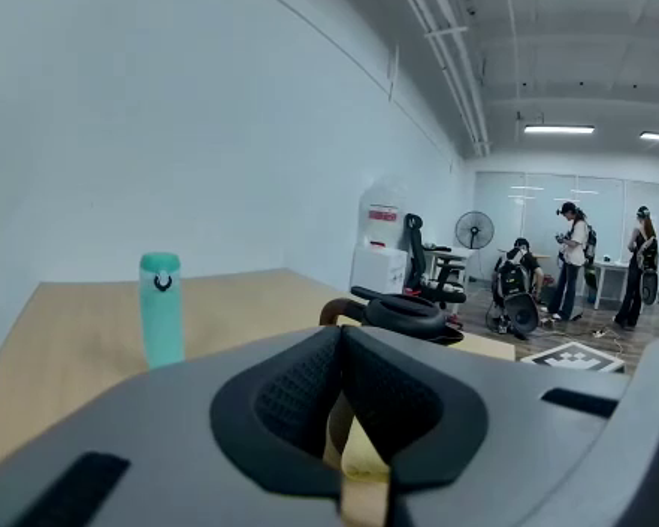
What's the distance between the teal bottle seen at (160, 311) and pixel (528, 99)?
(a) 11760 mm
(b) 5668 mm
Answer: (b) 5668 mm
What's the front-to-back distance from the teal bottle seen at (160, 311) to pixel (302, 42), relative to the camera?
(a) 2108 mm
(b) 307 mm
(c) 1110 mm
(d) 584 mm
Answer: (d) 584 mm
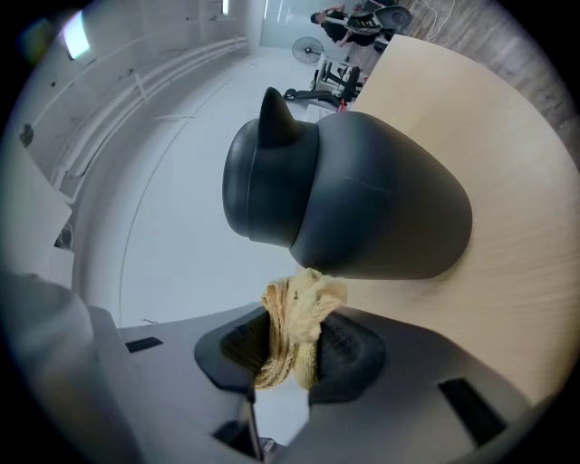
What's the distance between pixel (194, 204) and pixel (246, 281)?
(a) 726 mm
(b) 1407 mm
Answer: (a) 726 mm
